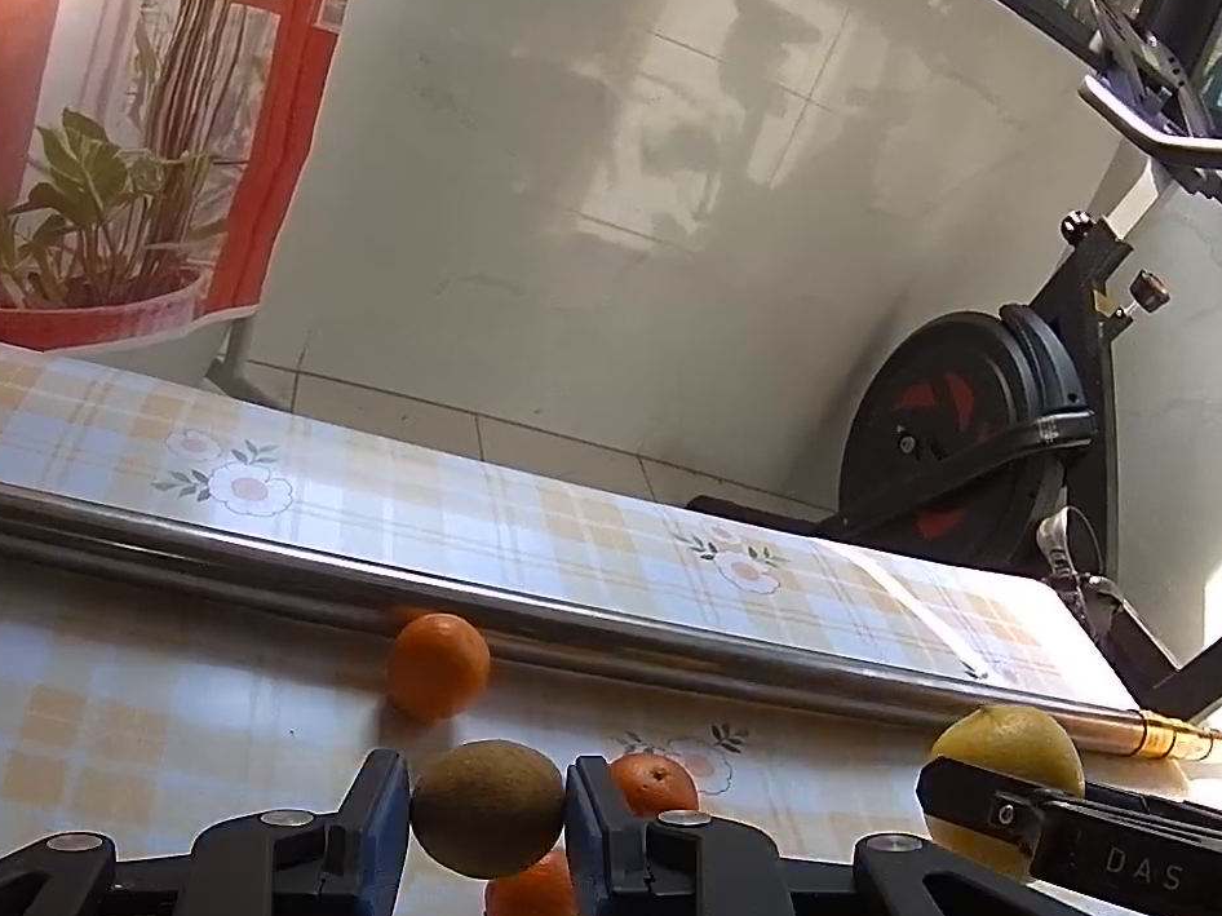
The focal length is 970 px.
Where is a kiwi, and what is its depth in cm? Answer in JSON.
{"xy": [487, 801], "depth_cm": 13.5}
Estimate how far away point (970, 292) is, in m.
1.503
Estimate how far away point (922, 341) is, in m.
1.403
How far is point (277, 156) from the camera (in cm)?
107.1
